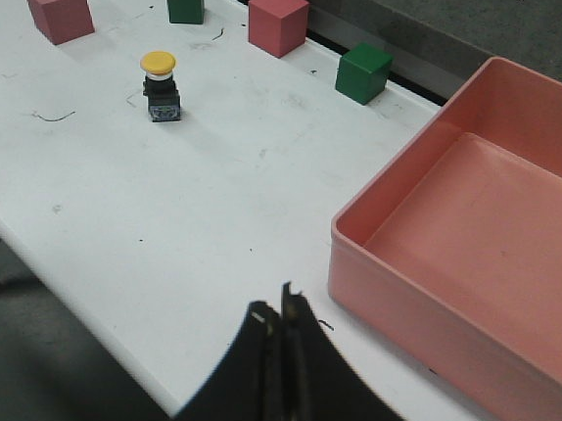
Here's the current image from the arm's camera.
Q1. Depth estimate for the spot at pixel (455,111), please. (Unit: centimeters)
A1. 49.7

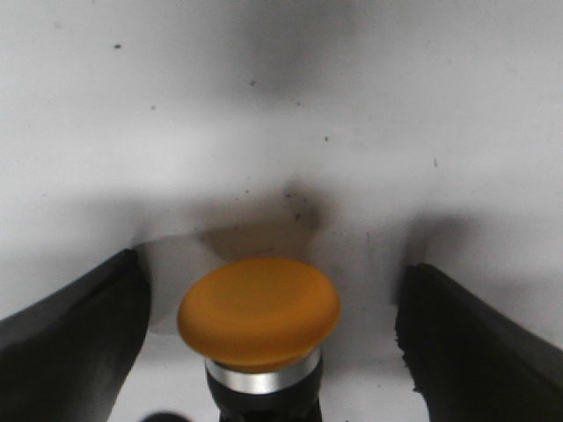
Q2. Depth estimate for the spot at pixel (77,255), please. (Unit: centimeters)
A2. 11.7

